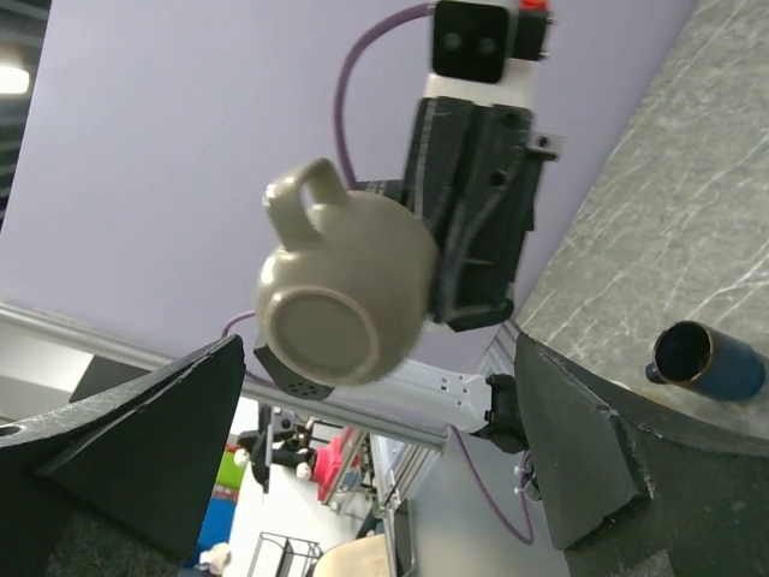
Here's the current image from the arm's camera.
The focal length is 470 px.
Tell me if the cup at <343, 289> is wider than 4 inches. No
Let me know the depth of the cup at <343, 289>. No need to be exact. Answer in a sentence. From the viewpoint of this photo, the cup at <343, 289> is 0.15 meters away.
